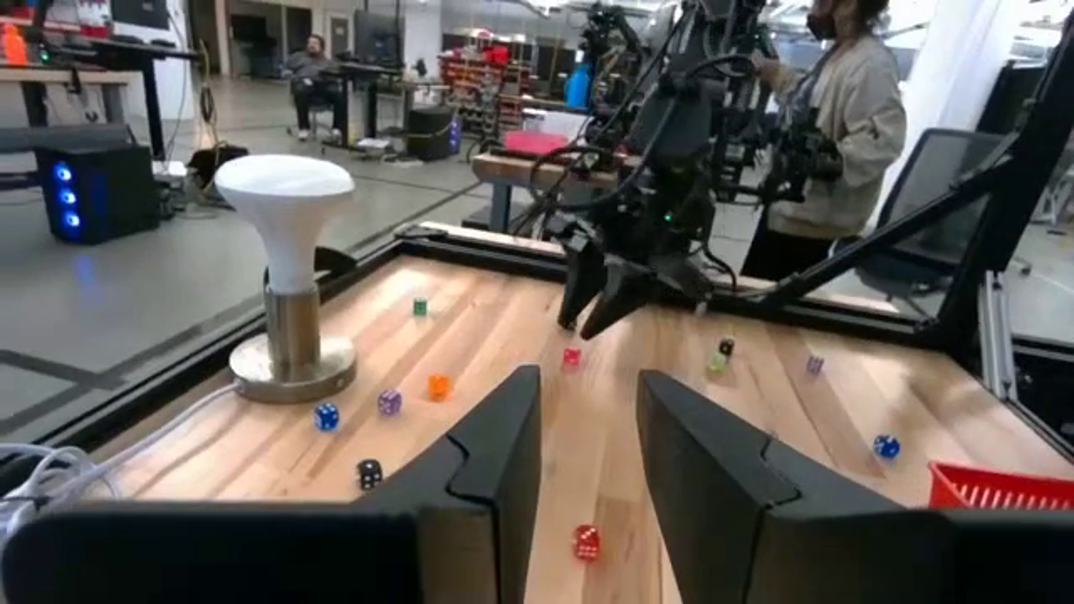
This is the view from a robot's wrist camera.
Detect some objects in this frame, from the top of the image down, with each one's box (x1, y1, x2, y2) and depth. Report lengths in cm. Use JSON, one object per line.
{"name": "black computer tower", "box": [35, 146, 159, 245], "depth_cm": 268.6}
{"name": "white lamp", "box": [215, 154, 356, 403], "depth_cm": 36.5}
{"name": "orange die", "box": [428, 374, 450, 399], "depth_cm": 43.1}
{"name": "purple die", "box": [378, 389, 403, 416], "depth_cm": 40.1}
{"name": "blue die", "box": [314, 403, 339, 431], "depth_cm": 37.7}
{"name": "blue die", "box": [873, 435, 901, 460], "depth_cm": 43.3}
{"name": "black die", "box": [357, 460, 383, 490], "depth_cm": 33.9}
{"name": "red plastic basket", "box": [928, 461, 1074, 510], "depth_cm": 32.7}
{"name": "red die", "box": [574, 523, 599, 562], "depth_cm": 31.3}

